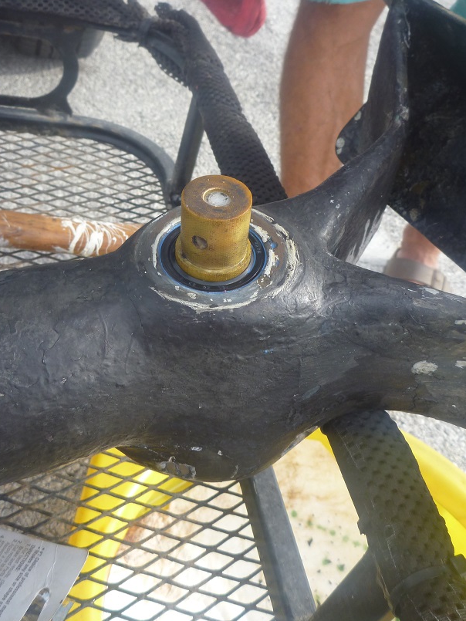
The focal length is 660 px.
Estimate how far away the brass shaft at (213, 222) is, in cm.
28.1
